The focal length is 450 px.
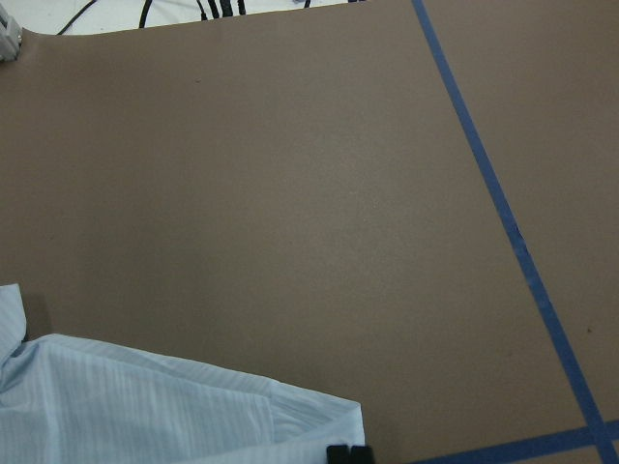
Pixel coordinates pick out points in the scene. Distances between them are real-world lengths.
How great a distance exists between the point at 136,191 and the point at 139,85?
111mm

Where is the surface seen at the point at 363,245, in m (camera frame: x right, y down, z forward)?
(0.037, 0.010, 0.314)

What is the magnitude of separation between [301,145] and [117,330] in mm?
189

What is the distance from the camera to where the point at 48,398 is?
0.869 ft

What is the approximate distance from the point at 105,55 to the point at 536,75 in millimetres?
384

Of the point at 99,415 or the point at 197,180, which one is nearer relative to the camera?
the point at 99,415

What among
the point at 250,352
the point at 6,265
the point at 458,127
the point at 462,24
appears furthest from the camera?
the point at 462,24

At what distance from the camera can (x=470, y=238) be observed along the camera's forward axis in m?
0.316

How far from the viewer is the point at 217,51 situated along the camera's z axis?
408 millimetres

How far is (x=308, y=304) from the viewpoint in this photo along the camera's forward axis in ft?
0.962

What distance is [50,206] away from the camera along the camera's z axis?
331 millimetres

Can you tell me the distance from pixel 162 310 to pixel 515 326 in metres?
0.228

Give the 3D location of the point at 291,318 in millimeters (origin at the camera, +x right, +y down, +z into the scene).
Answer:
(-12, 57, 289)

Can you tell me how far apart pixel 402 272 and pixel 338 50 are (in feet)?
0.724

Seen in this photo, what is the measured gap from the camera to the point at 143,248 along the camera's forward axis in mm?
314

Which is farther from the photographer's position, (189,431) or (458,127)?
(458,127)

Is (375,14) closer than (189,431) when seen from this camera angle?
No

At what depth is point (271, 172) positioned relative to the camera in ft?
1.131

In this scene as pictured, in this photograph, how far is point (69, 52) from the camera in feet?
1.337

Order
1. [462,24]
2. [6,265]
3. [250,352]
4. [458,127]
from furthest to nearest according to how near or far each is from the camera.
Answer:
[462,24] > [458,127] > [6,265] > [250,352]

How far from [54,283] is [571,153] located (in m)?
0.393

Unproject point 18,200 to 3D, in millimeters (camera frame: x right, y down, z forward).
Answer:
(-218, -22, 333)

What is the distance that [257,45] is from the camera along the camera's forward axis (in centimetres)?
41.1
